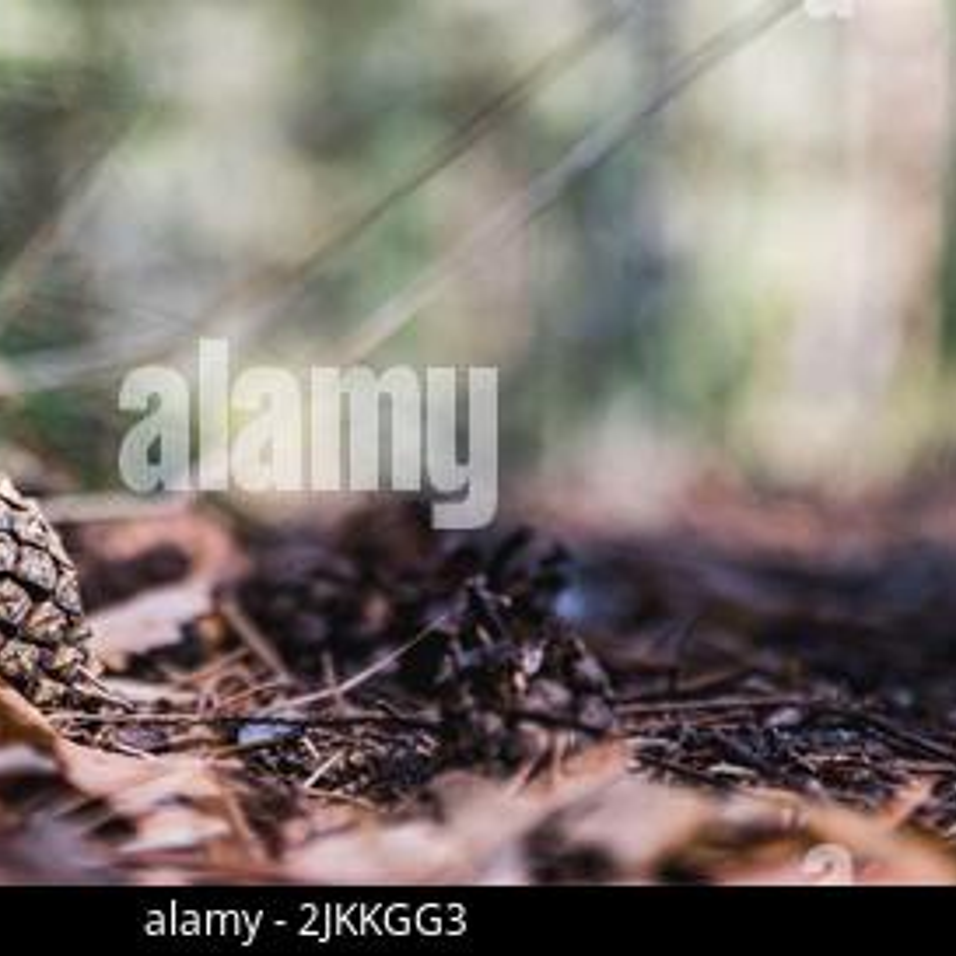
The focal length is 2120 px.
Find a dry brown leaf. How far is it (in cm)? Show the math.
Pixel: (148, 621)
Opposite edges: (96, 649), (208, 590)
Size in pixels = √((208 - 96)² + (649 - 590)²) = 127 px
True size ≈ 2.7 cm
Distance from the camera = focal length × true size / size in pixels = 2120 × 2.7 / 127 = 45.1 cm
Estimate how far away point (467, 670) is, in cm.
32.9
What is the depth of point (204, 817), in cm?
30.5
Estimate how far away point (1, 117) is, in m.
0.61
